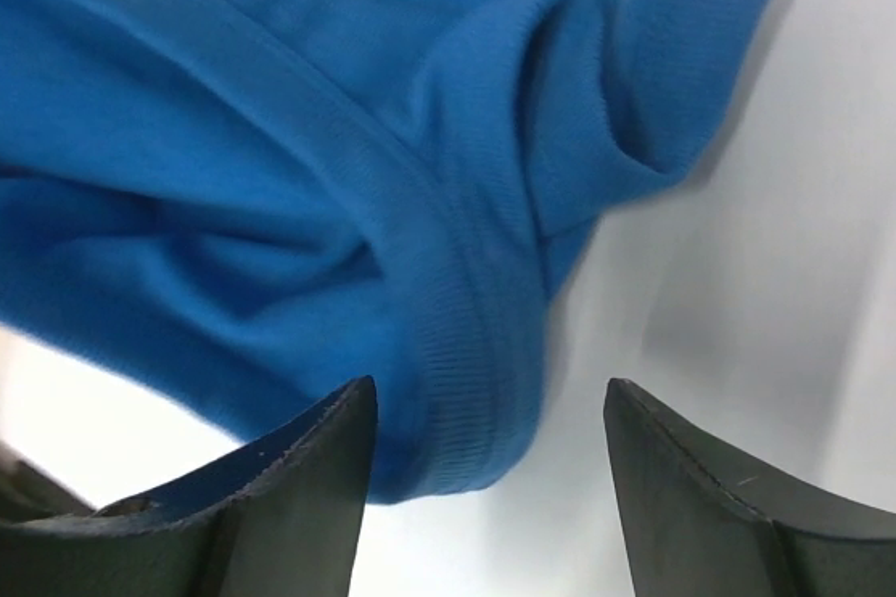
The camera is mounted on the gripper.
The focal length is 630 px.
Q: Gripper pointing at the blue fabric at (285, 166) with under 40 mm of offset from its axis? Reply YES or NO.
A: NO
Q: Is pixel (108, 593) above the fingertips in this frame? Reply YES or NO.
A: NO
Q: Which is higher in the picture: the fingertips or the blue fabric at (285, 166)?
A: the blue fabric at (285, 166)
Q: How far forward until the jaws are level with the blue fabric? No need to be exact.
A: 50 mm
